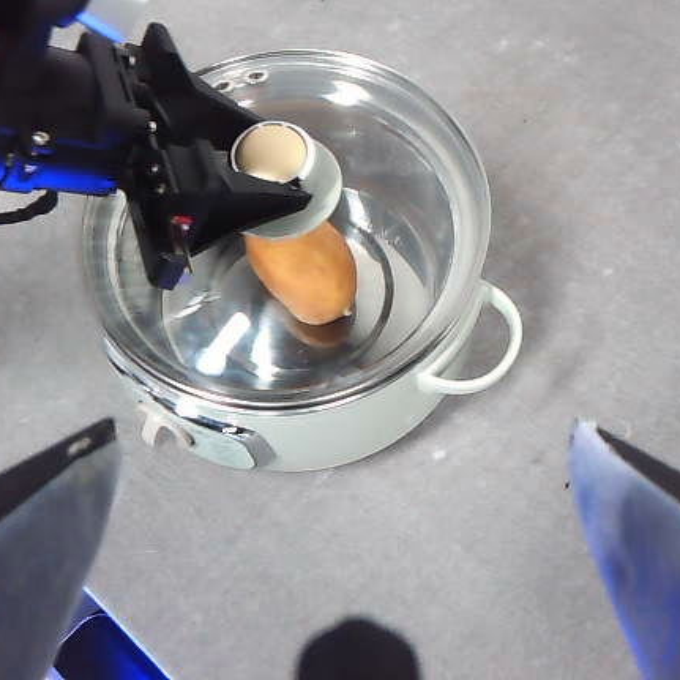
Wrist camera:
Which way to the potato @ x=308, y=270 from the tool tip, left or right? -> left
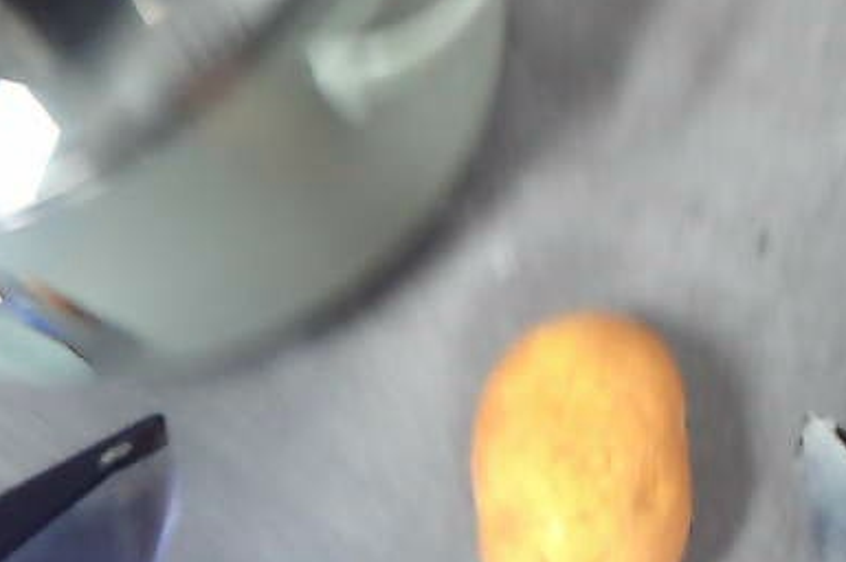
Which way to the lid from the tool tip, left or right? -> left
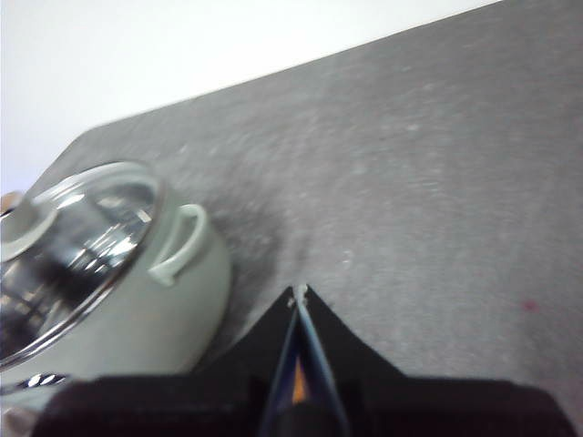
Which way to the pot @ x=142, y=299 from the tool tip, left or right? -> left
